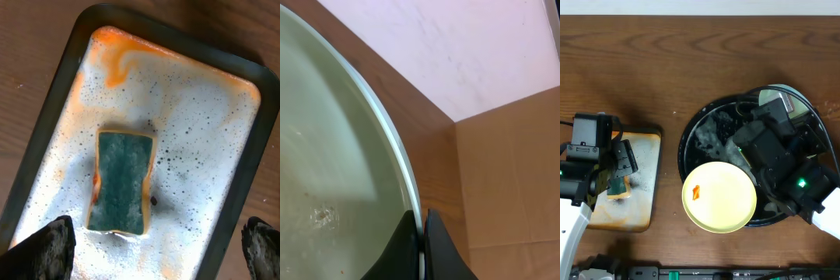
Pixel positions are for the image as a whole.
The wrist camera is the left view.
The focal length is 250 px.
What's the left-right separation from the fingertips to the rectangular rust-stained metal tray at column 255, row 155?
Options: right 9.7 cm | left 9.7 cm
right 9.7 cm
Advance the TCP 7 cm along its approach direction: would it remain short of the rectangular rust-stained metal tray at column 255, row 155?
Options: Yes | No
Yes
